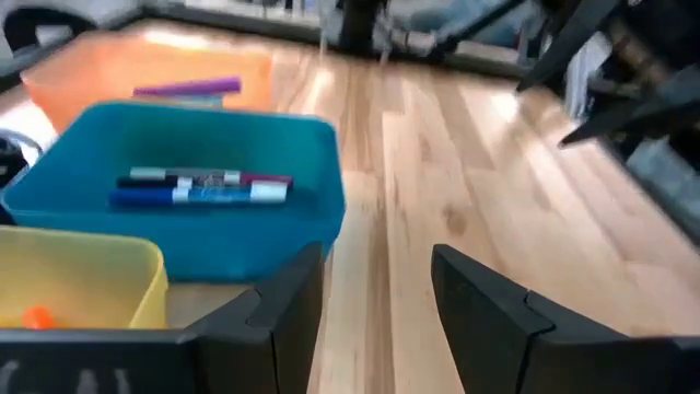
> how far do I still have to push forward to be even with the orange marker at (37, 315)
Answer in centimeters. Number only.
6.6
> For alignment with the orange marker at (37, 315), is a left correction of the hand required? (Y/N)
Y.
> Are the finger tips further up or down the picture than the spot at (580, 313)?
Up.
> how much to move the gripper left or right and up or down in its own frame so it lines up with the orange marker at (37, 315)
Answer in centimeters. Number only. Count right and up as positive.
[-18.7, -7.3]
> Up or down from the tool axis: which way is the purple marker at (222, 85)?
up
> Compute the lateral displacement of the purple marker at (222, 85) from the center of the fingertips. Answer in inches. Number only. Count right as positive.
-6.0
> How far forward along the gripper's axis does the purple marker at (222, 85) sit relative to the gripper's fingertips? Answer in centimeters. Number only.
30.9
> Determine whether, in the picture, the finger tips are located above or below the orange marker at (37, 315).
Above.
